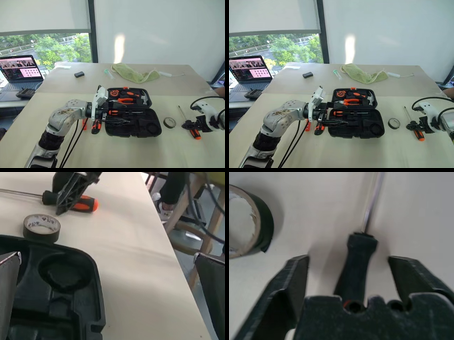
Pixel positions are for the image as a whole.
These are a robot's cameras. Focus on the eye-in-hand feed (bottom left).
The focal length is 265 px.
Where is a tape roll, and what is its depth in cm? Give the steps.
Location: (41, 225)
Endpoints: (22, 225), (59, 230)
Span in the image = sqrt((59 - 22)^2 + (230 - 225)^2) = 37 px
Real span: about 4.7 cm
Distance from the camera = focal length * real span / span in the image = 265 * 4.7 / 37 = 33.7 cm
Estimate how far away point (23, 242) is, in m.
0.293
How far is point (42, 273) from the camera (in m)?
0.273
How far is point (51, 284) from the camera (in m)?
0.265
